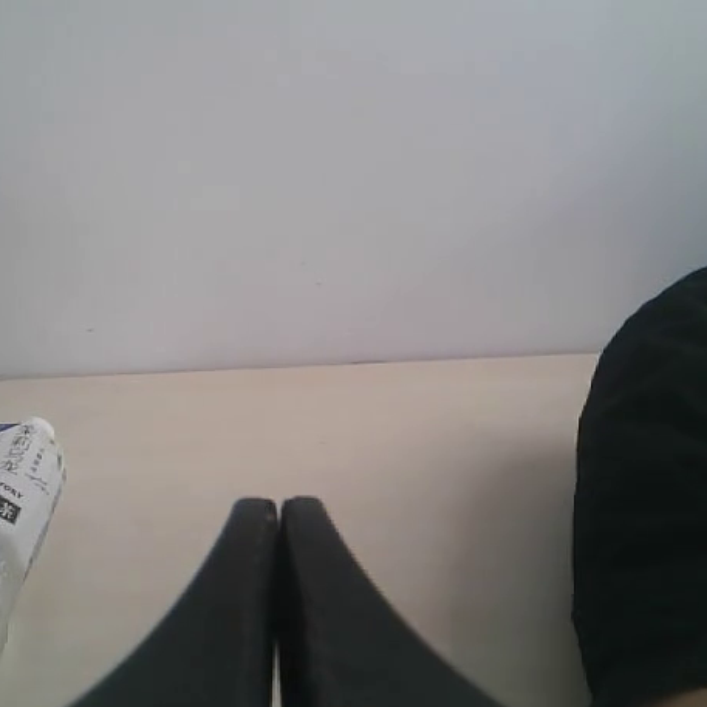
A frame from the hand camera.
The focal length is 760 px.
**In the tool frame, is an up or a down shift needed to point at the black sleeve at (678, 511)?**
In the tool frame, pointing straight at the black sleeve at (678, 511) requires the gripper to move down.

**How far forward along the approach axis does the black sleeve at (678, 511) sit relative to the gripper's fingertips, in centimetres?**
15.9 centimetres in the pointing direction.

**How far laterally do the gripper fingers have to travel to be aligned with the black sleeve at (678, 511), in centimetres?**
16.0 centimetres to the right to line up with the black sleeve at (678, 511).

